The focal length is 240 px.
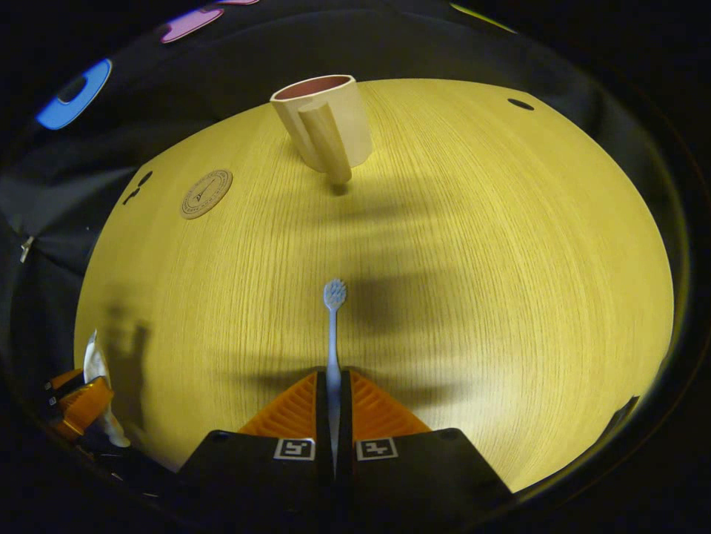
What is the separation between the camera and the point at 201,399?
146 mm

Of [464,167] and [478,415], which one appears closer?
[478,415]

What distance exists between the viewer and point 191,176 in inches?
11.51

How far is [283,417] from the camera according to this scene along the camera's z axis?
8.1 centimetres

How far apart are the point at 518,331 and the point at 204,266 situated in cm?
28.0

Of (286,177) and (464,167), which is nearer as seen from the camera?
(464,167)

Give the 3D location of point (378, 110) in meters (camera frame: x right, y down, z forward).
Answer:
(0.038, -0.245, 0.263)

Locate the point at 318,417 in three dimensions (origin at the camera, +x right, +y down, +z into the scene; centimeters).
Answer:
(-1.4, 7.4, 8.2)

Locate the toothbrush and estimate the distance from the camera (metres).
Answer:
[332,334], 0.155 metres

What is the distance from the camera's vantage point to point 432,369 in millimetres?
134

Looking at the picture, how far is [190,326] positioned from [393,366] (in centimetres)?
18.4

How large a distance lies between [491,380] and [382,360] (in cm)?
7.9

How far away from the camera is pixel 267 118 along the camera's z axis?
32.4 centimetres

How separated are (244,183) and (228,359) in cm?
22.1

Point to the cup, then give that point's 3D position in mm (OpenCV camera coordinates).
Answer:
[323, 122], at (-19, -111, 133)

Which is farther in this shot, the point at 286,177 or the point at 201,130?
the point at 201,130

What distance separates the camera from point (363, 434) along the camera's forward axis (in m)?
0.070

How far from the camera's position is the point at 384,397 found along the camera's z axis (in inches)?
4.08

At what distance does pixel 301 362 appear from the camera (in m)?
0.151
